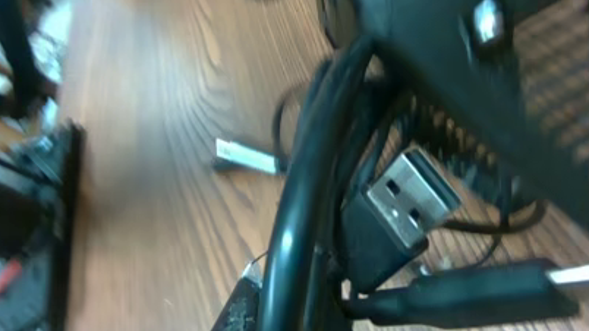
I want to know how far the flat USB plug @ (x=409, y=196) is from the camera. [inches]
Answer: 4.1 inches.
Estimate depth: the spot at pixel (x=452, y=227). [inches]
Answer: 11.4 inches.
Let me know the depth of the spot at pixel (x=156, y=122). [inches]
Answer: 20.1 inches.
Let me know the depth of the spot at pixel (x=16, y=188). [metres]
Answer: 0.468 metres.
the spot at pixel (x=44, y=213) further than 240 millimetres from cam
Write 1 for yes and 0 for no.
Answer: 1
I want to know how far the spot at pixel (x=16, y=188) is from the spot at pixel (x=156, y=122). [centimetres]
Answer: 14.7 centimetres.
